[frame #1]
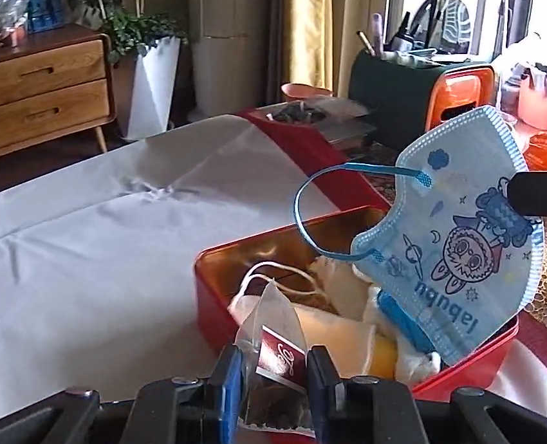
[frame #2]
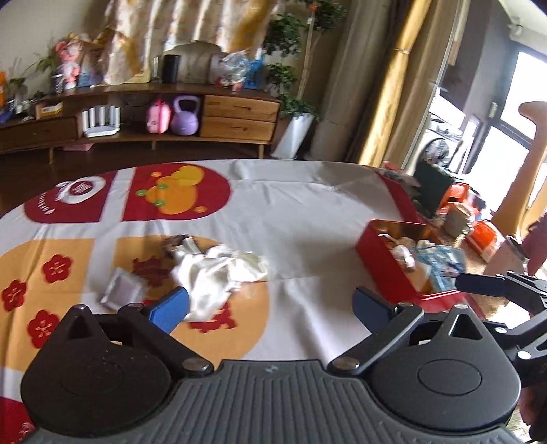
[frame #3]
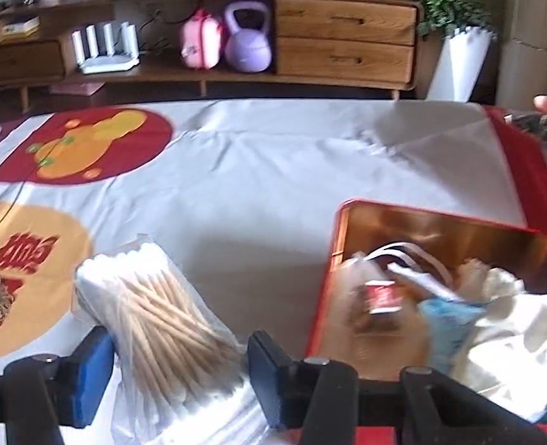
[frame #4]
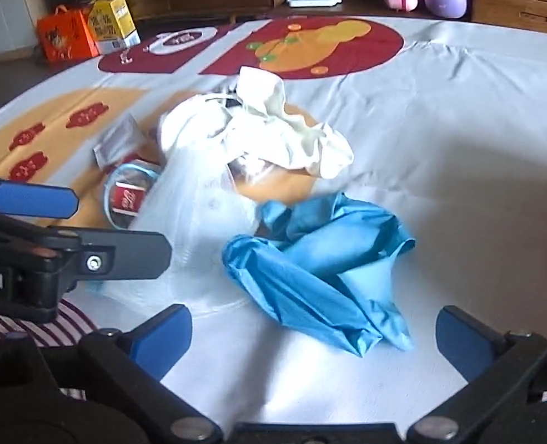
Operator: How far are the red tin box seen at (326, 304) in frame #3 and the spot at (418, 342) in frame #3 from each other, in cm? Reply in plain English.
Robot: Straight line: 6.1 cm.
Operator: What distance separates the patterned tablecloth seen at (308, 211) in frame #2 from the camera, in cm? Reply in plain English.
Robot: It's about 53.6 cm away.
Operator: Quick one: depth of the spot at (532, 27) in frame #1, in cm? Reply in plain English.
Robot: Its depth is about 261.6 cm.
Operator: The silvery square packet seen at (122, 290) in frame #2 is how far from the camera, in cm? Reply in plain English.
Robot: Roughly 26.9 cm.
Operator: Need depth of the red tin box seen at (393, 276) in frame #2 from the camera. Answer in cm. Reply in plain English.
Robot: About 36.6 cm from the camera.
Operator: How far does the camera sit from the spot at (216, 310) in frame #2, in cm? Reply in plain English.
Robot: Roughly 29.2 cm.
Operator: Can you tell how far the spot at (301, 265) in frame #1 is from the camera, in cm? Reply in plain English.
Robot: Around 43.3 cm.
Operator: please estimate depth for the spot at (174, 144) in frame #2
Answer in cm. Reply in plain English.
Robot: About 173.5 cm.
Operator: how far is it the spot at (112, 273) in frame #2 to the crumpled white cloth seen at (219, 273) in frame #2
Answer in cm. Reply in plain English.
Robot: Straight line: 15.6 cm.
